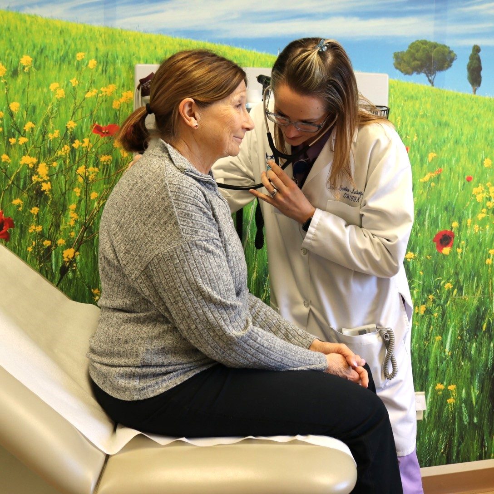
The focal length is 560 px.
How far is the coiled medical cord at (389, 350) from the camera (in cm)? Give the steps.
Edges: (384, 327), (391, 379)
True span ≈ 15.2 cm
Apparent span = √((391 − 384)² + (379 − 327)²) = 52 px
Distance from the camera = focal length × true span ÷ apparent span = 560 × 15.2 ÷ 52 = 163.7 cm
